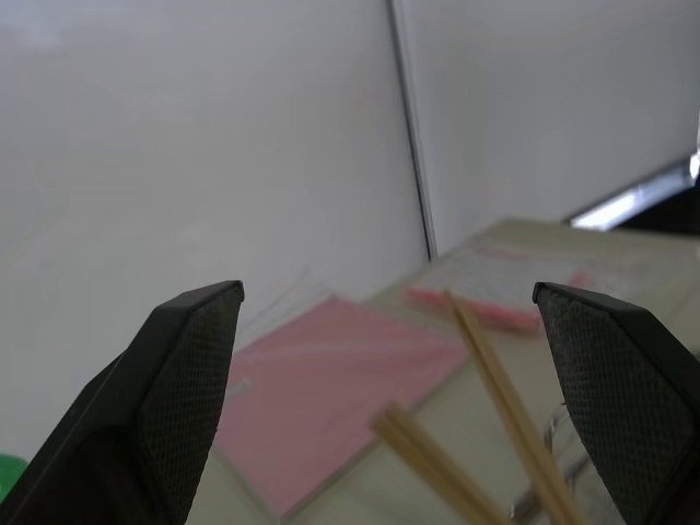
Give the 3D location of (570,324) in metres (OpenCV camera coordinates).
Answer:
(0.045, 0.013, 0.088)

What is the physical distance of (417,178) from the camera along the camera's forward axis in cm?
87.8

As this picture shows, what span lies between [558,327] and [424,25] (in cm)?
83.7

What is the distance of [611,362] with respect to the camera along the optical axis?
0.07 m

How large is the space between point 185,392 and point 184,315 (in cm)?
1.3

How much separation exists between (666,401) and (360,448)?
15.81 inches

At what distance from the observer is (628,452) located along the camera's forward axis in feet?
0.23

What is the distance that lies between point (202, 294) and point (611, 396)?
7.8cm

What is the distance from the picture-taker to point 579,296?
8.5 centimetres

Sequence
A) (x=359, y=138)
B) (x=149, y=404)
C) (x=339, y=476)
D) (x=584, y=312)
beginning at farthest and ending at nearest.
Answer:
(x=359, y=138)
(x=339, y=476)
(x=584, y=312)
(x=149, y=404)

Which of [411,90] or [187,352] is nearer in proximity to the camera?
[187,352]

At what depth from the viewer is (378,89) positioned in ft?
2.62

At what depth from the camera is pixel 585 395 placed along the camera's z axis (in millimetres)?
83

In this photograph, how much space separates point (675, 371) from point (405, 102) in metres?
0.83

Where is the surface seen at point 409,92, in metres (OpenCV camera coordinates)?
(0.113, -0.328, 0.821)

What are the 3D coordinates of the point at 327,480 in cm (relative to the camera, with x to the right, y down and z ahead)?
(-2.1, 20.4, 40.2)

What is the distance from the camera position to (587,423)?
3.21 inches

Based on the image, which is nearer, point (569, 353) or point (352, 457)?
point (569, 353)

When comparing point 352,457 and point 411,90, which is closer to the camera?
point 352,457

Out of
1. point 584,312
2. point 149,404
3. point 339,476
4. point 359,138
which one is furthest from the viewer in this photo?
point 359,138

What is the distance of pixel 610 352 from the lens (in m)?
0.07

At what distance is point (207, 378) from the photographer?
7.8cm
